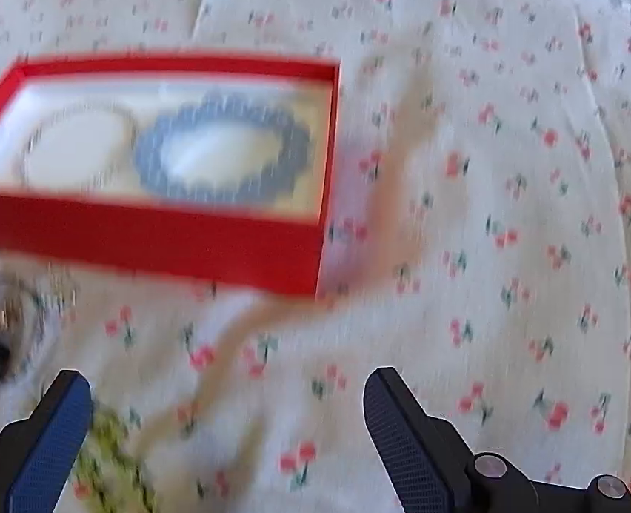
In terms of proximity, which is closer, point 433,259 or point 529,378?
point 529,378

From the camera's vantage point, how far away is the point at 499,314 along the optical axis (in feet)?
0.629

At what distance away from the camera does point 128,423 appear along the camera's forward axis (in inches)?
6.39

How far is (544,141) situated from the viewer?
233mm

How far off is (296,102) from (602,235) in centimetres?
17.3

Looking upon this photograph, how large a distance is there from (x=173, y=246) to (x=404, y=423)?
0.115m

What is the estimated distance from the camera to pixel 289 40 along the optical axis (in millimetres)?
273

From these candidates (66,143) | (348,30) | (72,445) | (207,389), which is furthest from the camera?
(348,30)

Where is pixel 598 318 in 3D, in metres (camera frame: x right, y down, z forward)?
(0.138, 0.029, 0.189)

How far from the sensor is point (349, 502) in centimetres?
15.1

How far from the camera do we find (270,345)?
18.1 cm

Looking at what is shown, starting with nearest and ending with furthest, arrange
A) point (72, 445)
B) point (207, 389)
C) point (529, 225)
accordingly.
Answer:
point (72, 445), point (207, 389), point (529, 225)

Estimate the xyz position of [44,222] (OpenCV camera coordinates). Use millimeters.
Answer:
(-112, -15, 166)

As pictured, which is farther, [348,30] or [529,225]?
[348,30]

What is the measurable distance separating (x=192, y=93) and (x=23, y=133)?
9.3cm

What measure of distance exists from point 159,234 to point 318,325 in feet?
0.241

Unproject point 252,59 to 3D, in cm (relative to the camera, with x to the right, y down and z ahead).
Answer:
(-2.6, -9.1, 19.6)

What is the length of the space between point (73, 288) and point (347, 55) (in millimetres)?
208

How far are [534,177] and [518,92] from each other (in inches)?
2.38

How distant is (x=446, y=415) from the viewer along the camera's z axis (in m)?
0.170

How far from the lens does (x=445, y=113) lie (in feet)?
0.775

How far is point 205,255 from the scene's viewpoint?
6.84 inches
